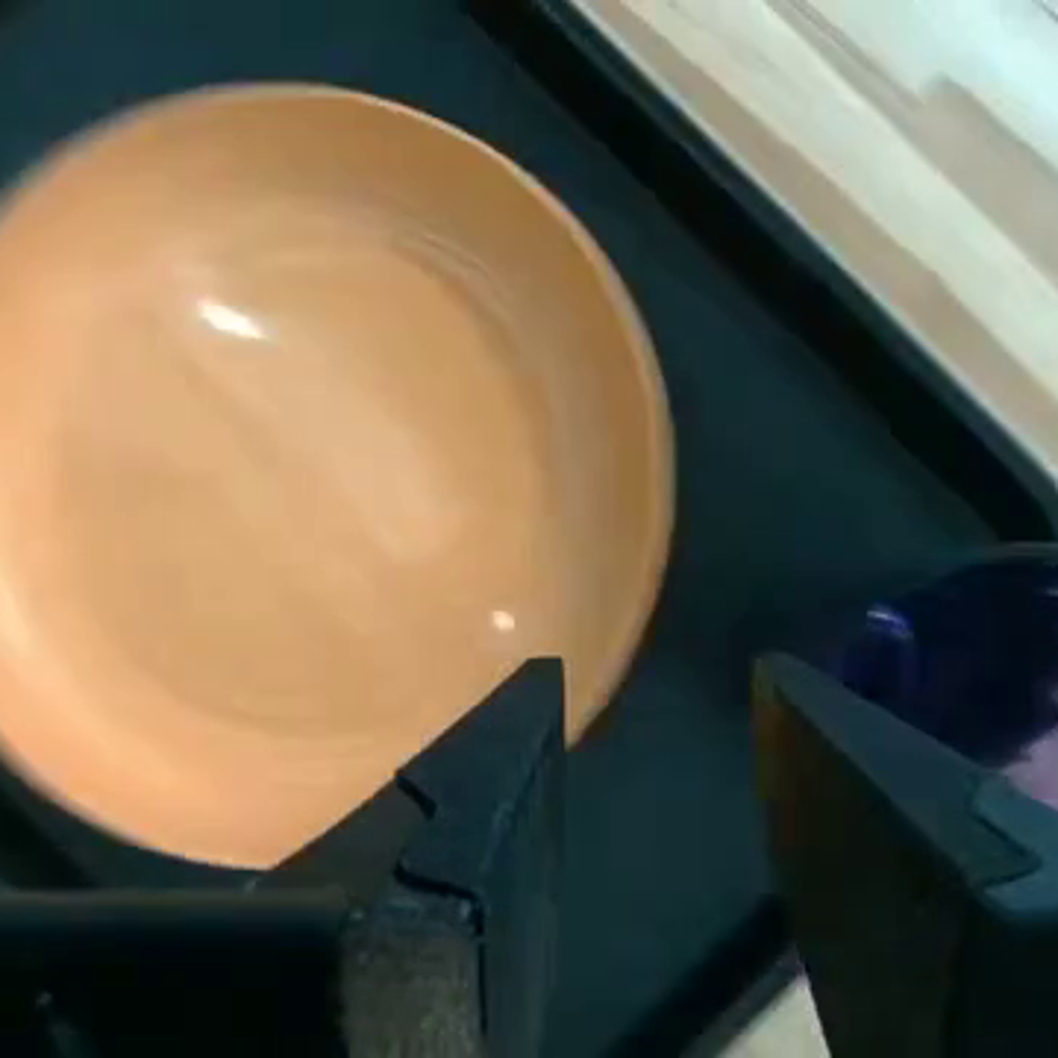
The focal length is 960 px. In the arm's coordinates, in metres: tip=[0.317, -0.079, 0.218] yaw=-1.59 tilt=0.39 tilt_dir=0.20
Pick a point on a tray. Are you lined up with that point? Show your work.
Tray: pixel (850, 480)
Where the gripper would land: (667, 600)
Offset right in the image ≈ 0.063 m
Offset up in the image ≈ 0.041 m
Image right, in the arm's axes = (cos(yaw), sin(yaw)) = (cos(-1.59), sin(-1.59)) = (-0.019, -1.000)
Image up, in the arm's axes = (-sin(yaw), cos(yaw)) = (1.000, -0.019)
Move = offset right · image right + offset up · image up = 0.063 · (-0.019, -1.000) + 0.041 · (1.000, -0.019) = (0.040, -0.064) m
Target = tip + move = (0.317, -0.079) + (0.040, -0.064) = (0.357, -0.143) m
Length of the move = √(0.040² + (-0.064)²) = 0.075 m
Lined up (within 0.02 m)? 0.075 ≥ 0.02, so no
